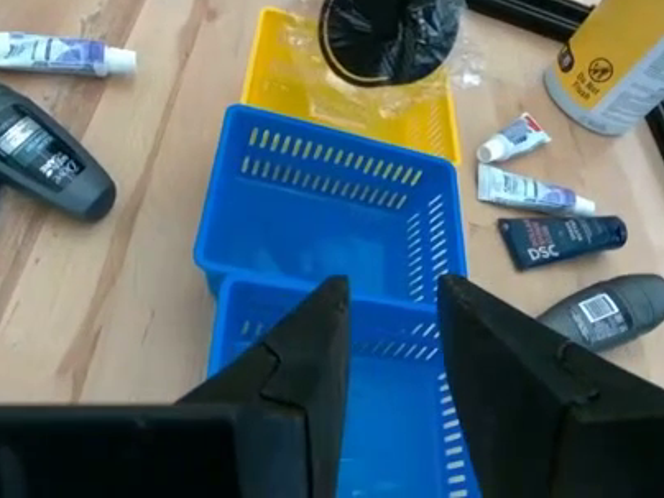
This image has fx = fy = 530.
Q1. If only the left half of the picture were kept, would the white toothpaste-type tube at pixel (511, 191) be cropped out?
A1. yes

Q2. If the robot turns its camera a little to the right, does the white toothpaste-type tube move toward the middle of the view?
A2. yes

